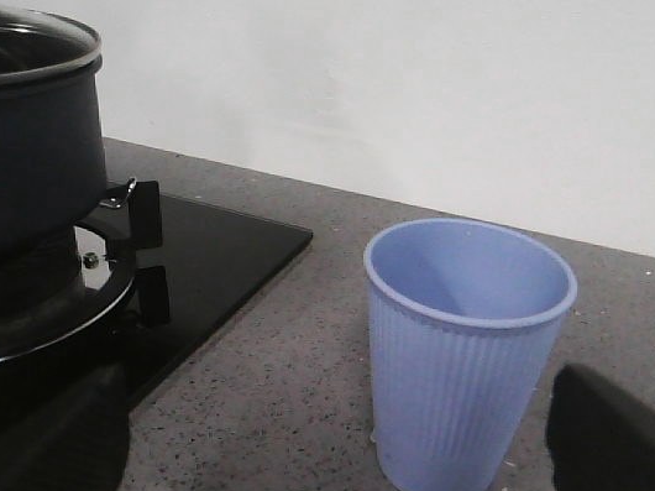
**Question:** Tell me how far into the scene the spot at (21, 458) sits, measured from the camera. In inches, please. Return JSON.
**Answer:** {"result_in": 3.0}

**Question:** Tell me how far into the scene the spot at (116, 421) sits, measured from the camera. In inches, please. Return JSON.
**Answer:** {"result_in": 3.9}

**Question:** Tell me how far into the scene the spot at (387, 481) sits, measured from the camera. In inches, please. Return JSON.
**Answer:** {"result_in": 11.0}

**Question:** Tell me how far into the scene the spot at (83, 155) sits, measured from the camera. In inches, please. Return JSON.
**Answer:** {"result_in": 13.5}

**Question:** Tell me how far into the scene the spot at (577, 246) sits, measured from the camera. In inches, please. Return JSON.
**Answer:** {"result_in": 19.2}

